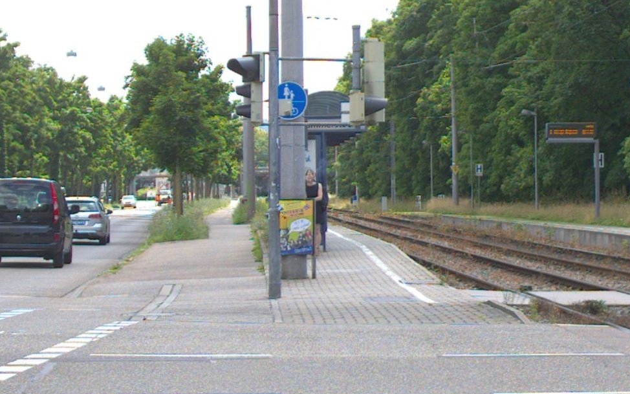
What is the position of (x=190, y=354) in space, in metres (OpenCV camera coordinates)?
(-1.06, 1.33, 18.90)

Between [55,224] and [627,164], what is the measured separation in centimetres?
3485

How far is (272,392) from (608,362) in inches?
150

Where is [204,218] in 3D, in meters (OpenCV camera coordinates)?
(-3.40, 0.68, 68.44)

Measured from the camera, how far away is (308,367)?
1742cm

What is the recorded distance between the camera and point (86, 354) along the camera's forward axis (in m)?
18.8

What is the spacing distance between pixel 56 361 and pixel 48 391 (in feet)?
8.28

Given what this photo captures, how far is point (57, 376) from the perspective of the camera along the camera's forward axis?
54.4 feet

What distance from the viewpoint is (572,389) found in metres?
15.5

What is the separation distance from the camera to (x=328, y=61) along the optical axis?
29737 millimetres

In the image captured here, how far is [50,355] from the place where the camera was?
18818 mm

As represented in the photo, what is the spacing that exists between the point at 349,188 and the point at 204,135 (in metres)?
28.9

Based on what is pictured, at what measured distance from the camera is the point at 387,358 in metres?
18.5

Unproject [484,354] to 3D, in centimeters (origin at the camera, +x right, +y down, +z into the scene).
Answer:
(144, 134, 1892)

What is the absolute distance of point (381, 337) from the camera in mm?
21303

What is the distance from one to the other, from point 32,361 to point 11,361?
0.17 metres

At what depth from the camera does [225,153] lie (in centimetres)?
7245
